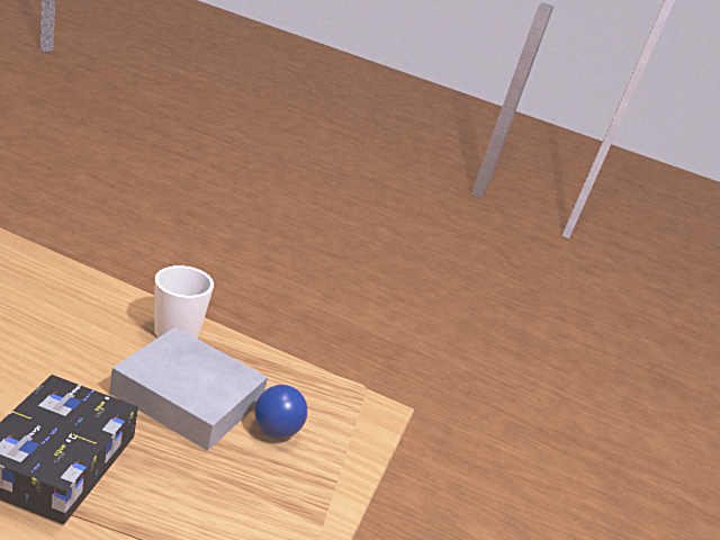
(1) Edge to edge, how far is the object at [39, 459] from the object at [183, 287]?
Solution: 0.178 metres
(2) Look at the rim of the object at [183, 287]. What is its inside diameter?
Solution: 0.071 metres
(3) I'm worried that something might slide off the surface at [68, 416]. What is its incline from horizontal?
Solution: 0 deg
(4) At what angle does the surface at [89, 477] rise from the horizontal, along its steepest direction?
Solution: 90 deg
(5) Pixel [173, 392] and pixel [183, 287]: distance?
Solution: 0.213 metres
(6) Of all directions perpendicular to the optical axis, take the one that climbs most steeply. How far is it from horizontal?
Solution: 61 deg
